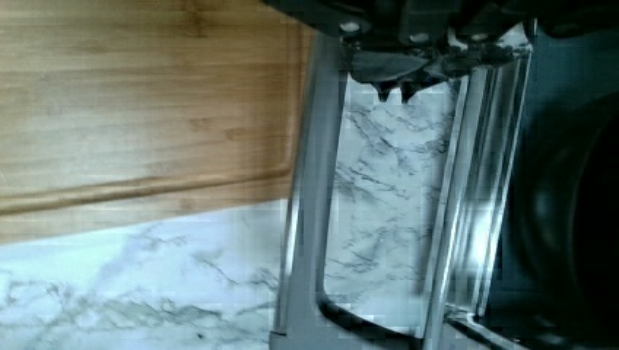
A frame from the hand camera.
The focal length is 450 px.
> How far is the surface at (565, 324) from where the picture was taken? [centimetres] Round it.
31 centimetres.
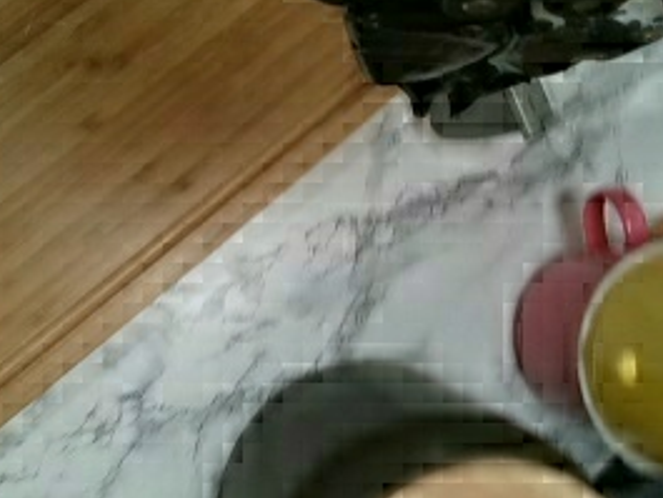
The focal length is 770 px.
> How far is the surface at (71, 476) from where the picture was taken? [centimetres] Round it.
40 centimetres.
